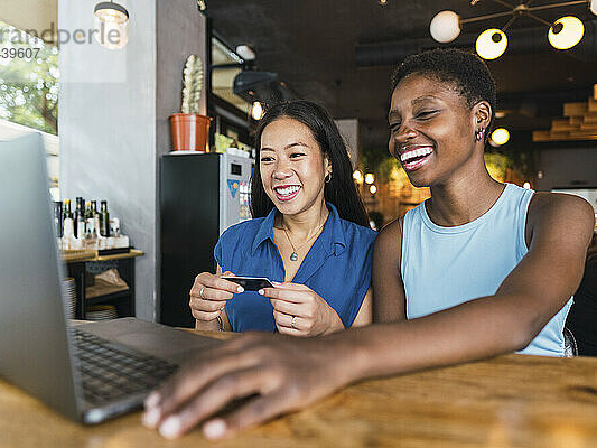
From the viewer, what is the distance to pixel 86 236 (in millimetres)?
3236

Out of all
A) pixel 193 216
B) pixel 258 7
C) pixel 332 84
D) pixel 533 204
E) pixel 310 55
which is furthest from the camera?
pixel 332 84

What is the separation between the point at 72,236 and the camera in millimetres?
3116

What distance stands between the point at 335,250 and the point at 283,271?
187 millimetres

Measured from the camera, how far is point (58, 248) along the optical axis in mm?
441

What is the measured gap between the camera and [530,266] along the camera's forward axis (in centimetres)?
84

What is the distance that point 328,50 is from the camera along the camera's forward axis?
6.63m

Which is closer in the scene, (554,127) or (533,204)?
(533,204)

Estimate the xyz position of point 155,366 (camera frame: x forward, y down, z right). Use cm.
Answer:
(63, 19, -19)

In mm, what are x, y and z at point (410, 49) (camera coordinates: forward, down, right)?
(5989, -2252, 1448)

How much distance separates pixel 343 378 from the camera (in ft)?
1.69

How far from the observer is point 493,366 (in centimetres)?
68

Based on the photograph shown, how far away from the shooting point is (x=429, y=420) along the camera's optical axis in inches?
19.6

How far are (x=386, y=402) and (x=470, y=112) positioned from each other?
3.04 ft

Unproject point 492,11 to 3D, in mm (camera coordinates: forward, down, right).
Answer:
(5443, -2490, 2272)

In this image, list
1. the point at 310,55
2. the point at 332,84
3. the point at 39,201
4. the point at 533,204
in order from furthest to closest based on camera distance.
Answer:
the point at 332,84 > the point at 310,55 > the point at 533,204 > the point at 39,201

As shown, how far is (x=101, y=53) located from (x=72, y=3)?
514 millimetres

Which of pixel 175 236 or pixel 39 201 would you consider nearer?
pixel 39 201

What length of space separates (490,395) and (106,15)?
10.8 ft

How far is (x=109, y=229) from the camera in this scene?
11.6 feet

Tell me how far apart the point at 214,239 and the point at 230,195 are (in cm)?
36

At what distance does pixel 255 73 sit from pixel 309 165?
3.66 metres

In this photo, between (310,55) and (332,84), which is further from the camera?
(332,84)
